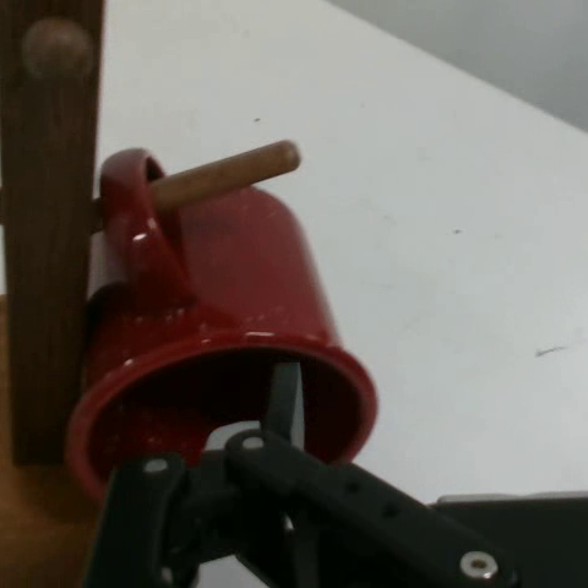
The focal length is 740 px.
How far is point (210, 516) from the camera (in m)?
0.131
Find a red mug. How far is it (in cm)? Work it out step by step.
Location: (219, 300)
Edges: (98, 321), (349, 354)
Span in pixels = sqrt((349 - 98)^2 + (354 - 321)^2) = 253 px
Actual span: about 8.0 cm
Distance from the camera = focal length * actual span / span in pixels = 740 * 8.0 / 253 = 23.4 cm
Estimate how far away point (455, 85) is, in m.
0.619
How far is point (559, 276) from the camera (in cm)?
47.7
